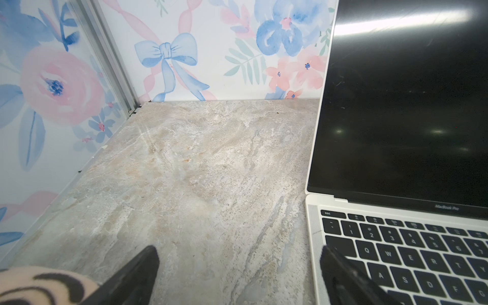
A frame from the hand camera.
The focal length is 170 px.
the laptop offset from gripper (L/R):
right: 175 mm
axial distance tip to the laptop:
91 mm
